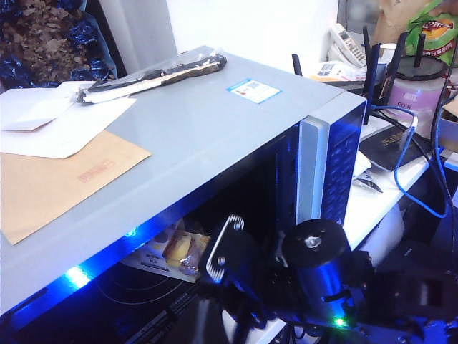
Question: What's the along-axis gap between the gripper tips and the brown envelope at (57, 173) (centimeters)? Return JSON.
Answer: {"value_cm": 22.0}

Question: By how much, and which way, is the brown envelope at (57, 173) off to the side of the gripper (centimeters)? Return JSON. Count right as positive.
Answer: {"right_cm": -17.1}

